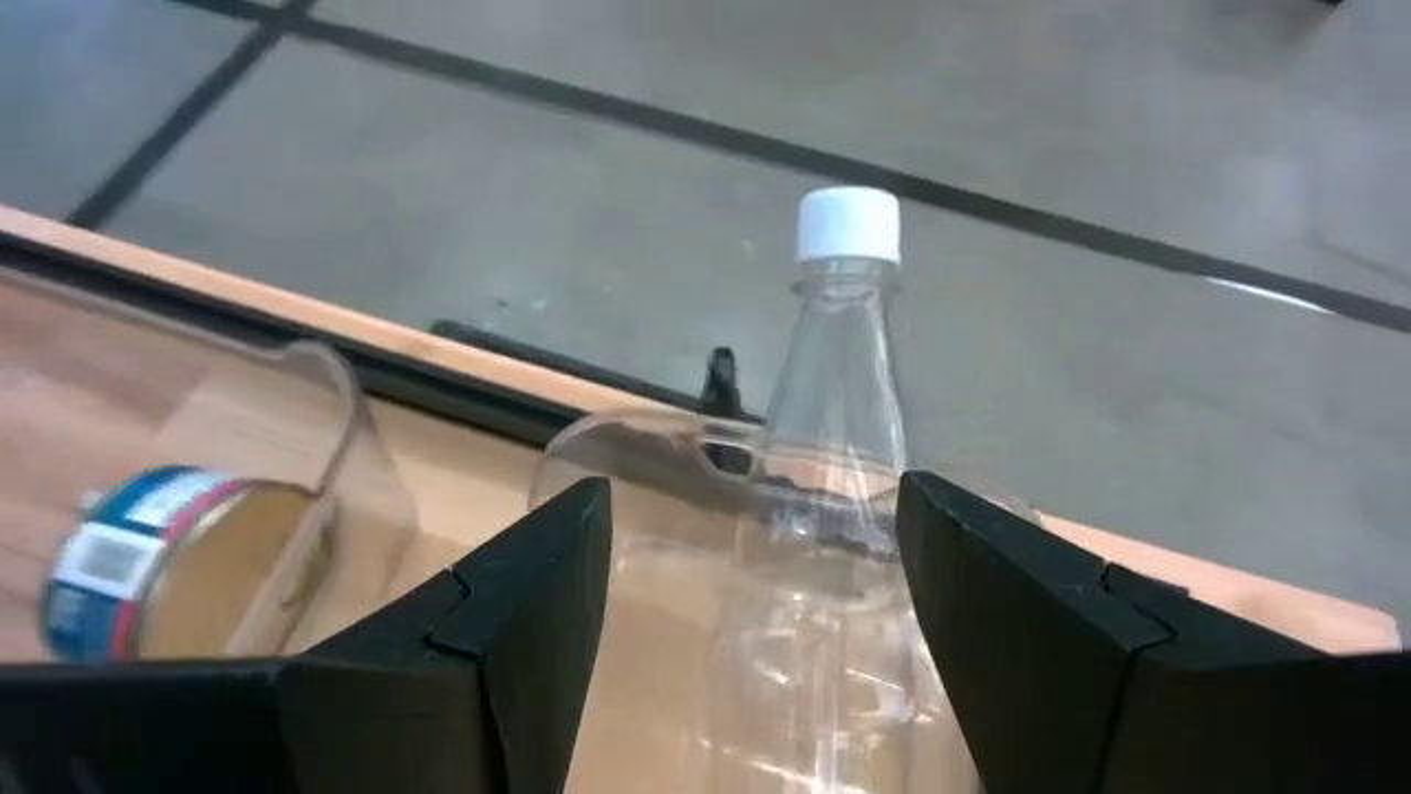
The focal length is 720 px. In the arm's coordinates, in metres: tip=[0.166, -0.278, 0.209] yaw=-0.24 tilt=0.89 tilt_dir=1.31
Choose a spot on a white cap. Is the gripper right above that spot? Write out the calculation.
White cap: pixel (849, 217)
Spot straight below the gripper: (714, 698)
Error right in the image: about 0.032 m
Error up in the image: about 0.107 m
Image right, in the arm's axes = (cos(yaw), sin(yaw)) = (cos(-0.24), sin(-0.24)) = (0.971, -0.238)
Image up, in the arm's axes = (-sin(yaw), cos(yaw)) = (0.238, 0.971)
Move = error right * image right + error up * image up = 0.032 * (0.971, -0.238) + 0.107 * (0.238, 0.971) = (0.057, 0.096) m
Target = tip + move = (0.166, -0.278) + (0.057, 0.096) = (0.223, -0.182) m
Distance to move = sqrt(0.057^2 + 0.096^2) = 0.112 m
Lined up (within 0.02 m)? 0.112 >= 0.02, so no
